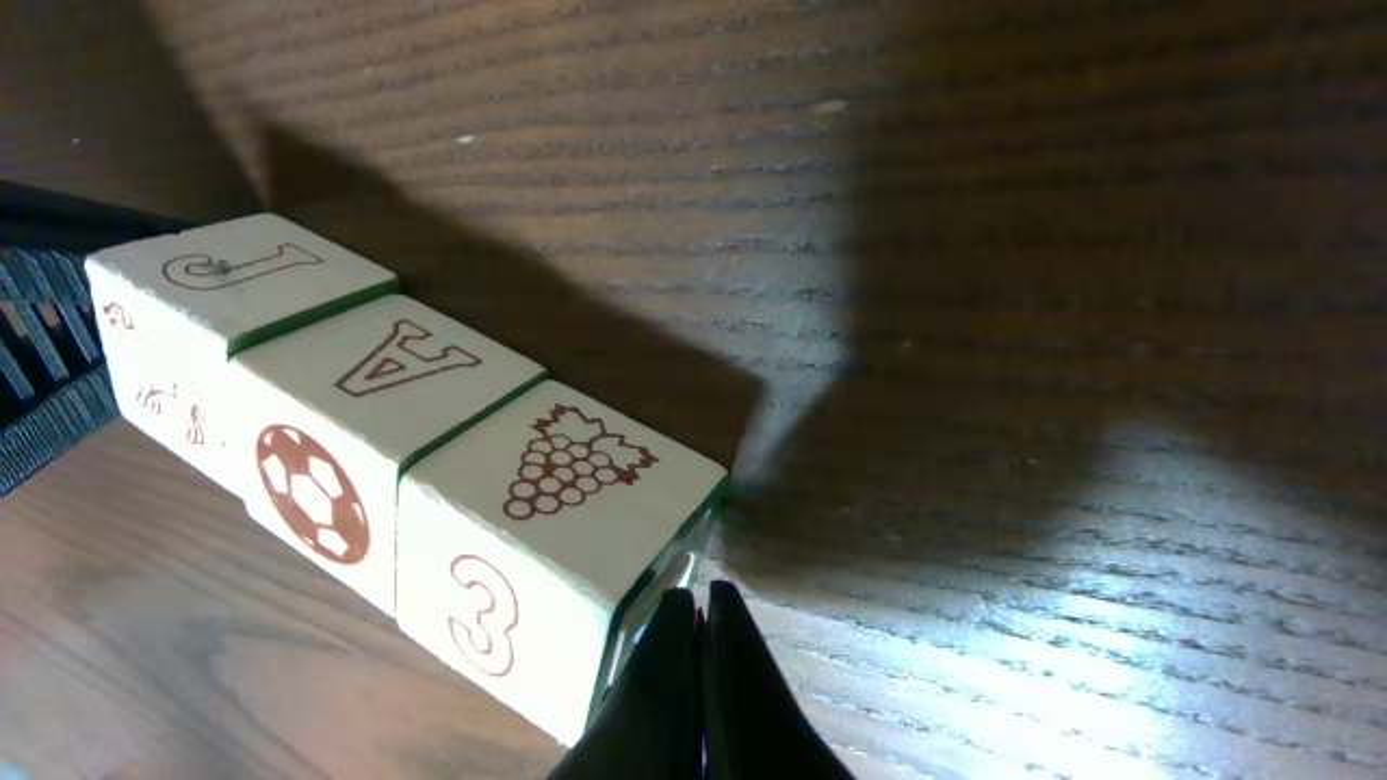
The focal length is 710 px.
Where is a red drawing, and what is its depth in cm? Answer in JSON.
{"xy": [315, 499], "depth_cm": 9.1}
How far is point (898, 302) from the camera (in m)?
0.076
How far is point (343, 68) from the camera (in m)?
0.100
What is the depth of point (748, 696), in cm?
6.4
